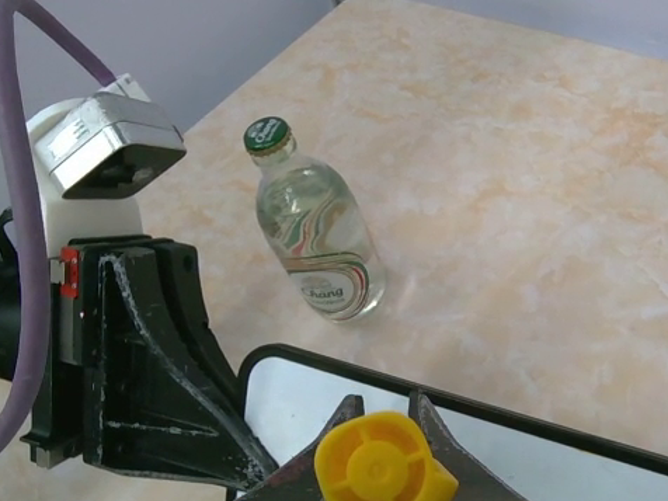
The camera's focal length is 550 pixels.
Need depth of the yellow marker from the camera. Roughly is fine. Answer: Around 3in.
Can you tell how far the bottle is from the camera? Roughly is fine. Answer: Around 13in.
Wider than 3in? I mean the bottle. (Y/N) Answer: N.
